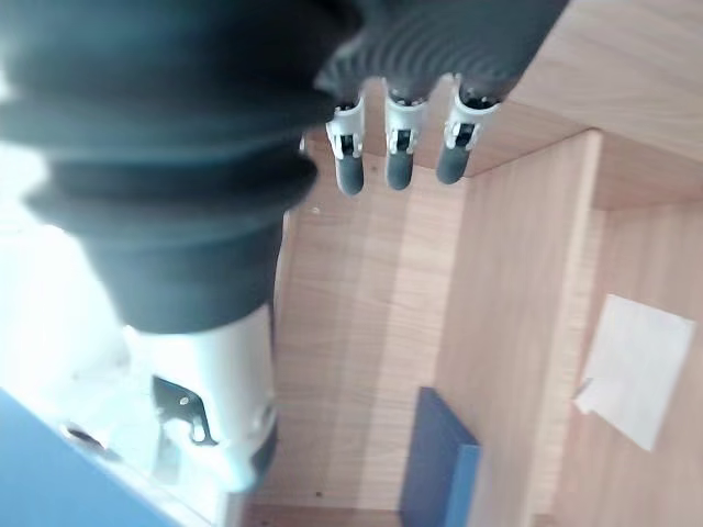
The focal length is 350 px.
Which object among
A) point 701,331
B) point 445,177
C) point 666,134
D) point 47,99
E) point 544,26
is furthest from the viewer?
point 701,331

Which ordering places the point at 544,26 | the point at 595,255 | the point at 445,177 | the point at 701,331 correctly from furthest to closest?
the point at 595,255 > the point at 701,331 > the point at 445,177 > the point at 544,26

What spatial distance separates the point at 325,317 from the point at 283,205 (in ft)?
1.54

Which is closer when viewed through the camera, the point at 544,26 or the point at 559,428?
the point at 544,26

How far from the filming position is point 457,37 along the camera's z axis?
7.4 cm

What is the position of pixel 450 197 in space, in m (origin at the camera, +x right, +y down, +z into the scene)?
(0.187, -0.134, 0.559)

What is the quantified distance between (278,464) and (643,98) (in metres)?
0.59

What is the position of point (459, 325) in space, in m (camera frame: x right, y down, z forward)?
(0.182, 0.066, 0.505)

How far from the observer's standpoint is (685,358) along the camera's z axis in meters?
0.43

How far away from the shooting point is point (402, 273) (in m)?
0.55

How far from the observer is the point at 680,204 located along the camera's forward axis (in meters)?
0.47

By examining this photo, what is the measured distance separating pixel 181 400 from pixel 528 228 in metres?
0.41

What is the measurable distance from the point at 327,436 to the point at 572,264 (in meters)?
0.40

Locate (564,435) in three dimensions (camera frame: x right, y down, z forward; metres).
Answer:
(0.387, 0.262, 0.588)

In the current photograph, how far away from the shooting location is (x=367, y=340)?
0.54 metres

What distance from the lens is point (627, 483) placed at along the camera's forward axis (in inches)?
18.73

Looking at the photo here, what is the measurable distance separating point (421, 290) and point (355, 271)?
0.11 metres

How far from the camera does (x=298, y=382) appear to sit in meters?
0.53

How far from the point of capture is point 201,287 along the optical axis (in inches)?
2.96

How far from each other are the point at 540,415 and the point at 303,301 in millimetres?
329

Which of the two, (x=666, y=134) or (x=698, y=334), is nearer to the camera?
(x=666, y=134)

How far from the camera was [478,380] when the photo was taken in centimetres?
43.4

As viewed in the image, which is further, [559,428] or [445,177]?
[559,428]
